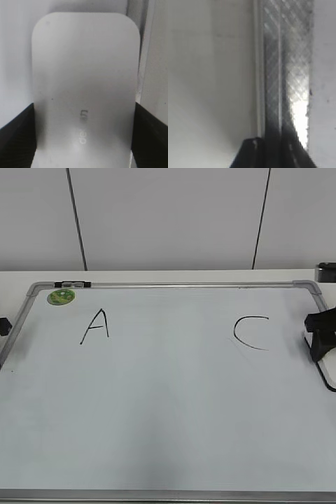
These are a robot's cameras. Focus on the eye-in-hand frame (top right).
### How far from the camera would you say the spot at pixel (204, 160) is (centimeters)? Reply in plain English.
Seen from the camera, the spot at pixel (204, 160) lies at a depth of 12.7 centimeters.

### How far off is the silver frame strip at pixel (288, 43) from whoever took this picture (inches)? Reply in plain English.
In this image, the depth of the silver frame strip at pixel (288, 43) is roughly 4.5 inches.

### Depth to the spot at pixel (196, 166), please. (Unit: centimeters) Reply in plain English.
The spot at pixel (196, 166) appears at a camera distance of 12.8 centimeters.

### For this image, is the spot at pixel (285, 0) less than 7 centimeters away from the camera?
nope

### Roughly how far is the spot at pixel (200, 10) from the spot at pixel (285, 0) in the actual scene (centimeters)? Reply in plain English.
The direct distance between the spot at pixel (200, 10) and the spot at pixel (285, 0) works out to 2.7 centimeters.

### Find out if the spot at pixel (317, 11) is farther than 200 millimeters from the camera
nope

